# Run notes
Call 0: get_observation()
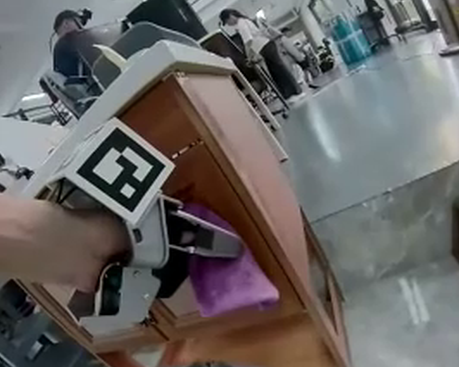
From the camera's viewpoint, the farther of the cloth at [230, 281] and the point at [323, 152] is the point at [323, 152].
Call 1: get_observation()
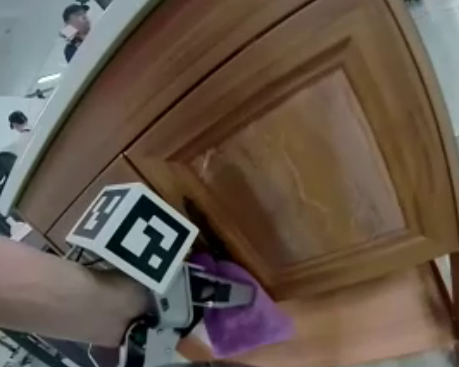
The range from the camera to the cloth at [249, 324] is 266 mm.
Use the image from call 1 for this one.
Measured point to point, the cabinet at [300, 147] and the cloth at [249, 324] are 199 mm apart.
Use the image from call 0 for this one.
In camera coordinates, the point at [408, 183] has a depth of 631 mm.
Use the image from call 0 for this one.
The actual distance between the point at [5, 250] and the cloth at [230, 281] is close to 209 mm.
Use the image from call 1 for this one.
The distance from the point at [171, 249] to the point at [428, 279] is 544 mm.
